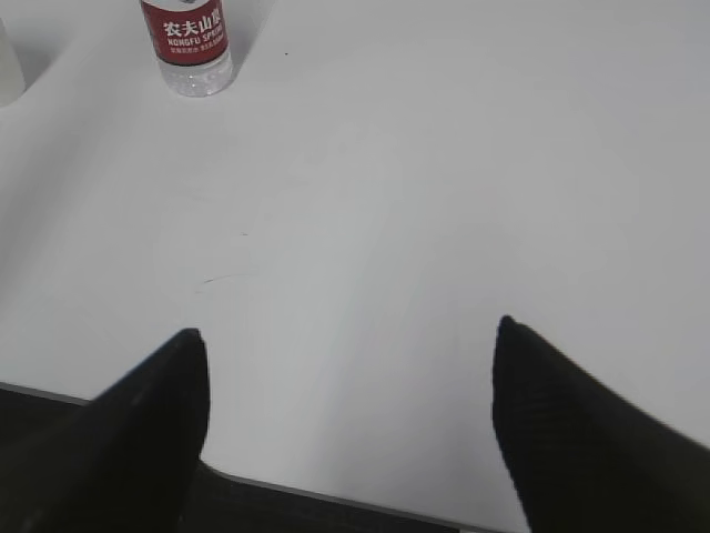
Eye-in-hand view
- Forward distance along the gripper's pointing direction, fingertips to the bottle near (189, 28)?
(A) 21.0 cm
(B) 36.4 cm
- B
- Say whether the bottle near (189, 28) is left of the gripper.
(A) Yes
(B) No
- A
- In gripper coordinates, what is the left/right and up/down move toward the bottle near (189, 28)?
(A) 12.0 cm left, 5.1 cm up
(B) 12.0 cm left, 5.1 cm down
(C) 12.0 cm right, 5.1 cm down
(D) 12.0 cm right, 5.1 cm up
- A
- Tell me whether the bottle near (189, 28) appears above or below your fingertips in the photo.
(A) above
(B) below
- A
